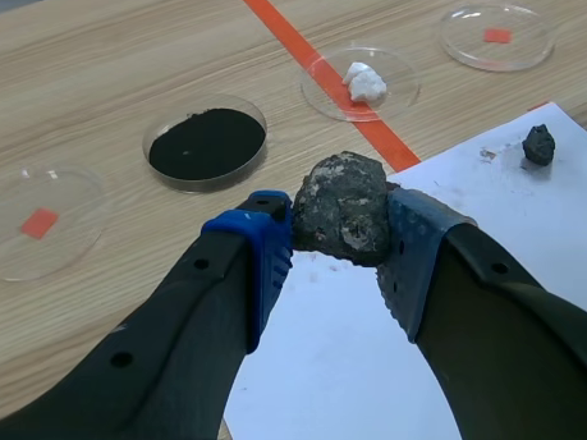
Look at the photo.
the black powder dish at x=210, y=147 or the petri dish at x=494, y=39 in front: black powder dish
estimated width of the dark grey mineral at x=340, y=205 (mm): 25
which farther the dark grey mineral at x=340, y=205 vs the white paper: white paper
